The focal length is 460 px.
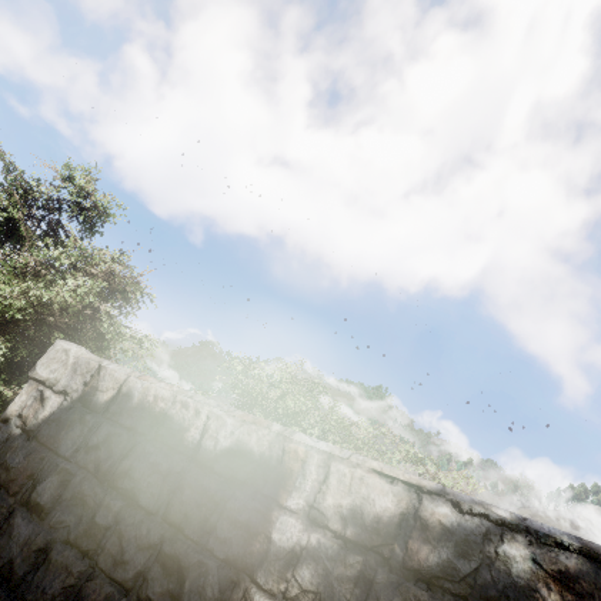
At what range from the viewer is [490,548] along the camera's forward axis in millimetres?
2308

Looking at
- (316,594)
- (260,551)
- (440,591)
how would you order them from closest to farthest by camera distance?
1. (440,591)
2. (316,594)
3. (260,551)

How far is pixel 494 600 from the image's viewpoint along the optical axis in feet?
7.15

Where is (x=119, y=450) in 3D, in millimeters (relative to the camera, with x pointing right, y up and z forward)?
(-1389, -1169, 3463)

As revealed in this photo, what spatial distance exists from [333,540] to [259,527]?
0.47m

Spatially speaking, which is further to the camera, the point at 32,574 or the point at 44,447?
the point at 44,447

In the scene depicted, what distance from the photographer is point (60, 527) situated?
10.6ft

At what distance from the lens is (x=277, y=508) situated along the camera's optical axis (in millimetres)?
2789

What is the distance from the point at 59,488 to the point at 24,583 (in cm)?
61

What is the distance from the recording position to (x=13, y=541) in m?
3.28

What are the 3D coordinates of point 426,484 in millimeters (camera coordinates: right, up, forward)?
(721, -1078, 2628)

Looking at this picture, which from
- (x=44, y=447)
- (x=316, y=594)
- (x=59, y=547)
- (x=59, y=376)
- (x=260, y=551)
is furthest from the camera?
(x=59, y=376)

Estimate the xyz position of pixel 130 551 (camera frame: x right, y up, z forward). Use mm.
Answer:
(-1107, -1652, 2937)

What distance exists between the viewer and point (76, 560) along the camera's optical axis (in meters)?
3.03

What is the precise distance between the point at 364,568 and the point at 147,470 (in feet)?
5.51

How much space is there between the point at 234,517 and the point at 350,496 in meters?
0.75

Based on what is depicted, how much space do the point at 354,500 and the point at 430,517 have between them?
43cm

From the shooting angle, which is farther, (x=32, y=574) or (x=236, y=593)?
(x=32, y=574)

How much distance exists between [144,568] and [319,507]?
118 centimetres

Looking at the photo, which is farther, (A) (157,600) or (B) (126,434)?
(B) (126,434)

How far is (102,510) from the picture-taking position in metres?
3.20

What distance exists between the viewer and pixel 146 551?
2.90 meters

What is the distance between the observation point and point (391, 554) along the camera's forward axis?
2.44m
